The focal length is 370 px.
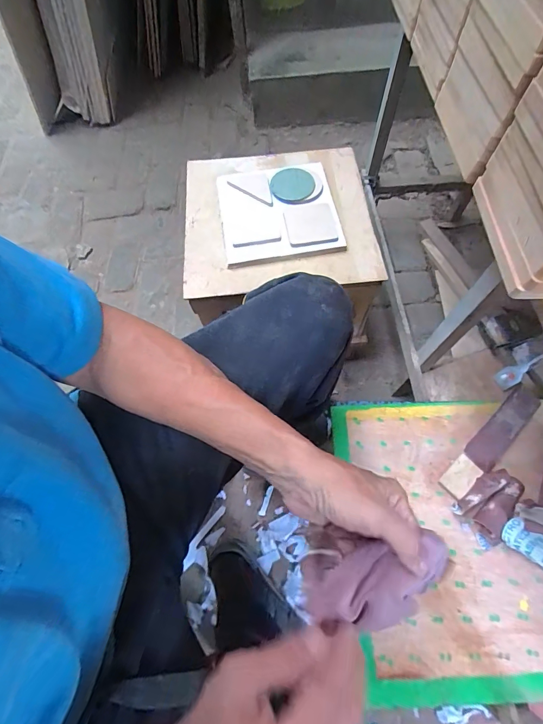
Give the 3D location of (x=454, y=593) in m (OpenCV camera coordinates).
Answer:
(0.270, 0.335, 0.566)

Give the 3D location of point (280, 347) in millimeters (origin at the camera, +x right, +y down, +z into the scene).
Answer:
(9, -17, 364)

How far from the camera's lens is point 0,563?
23.1 centimetres

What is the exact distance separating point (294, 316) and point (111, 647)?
341 millimetres

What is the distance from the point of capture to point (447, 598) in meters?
0.565

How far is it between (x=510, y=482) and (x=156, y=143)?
4.725 feet

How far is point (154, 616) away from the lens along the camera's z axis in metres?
0.396

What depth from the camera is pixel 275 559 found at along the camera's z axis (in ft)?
2.585

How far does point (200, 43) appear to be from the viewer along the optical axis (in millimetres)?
1252

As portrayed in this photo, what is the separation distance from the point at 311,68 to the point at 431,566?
133.2 centimetres

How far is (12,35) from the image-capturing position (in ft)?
3.503

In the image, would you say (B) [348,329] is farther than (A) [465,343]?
No

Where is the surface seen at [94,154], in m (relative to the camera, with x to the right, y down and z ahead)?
(-0.646, -0.765, 1.312)

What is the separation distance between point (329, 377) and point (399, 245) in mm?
822

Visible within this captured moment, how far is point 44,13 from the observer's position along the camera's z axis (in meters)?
1.059

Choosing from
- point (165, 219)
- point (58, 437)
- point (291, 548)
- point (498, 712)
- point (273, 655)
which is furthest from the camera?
point (165, 219)

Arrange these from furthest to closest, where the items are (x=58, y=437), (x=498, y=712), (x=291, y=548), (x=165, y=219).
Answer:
1. (x=165, y=219)
2. (x=291, y=548)
3. (x=498, y=712)
4. (x=58, y=437)

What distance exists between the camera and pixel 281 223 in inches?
24.93

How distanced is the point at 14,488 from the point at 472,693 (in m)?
0.622

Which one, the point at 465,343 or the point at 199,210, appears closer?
the point at 199,210

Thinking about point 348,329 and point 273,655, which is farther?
point 348,329

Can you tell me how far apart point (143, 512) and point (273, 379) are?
0.194m

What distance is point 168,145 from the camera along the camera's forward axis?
129.5 centimetres
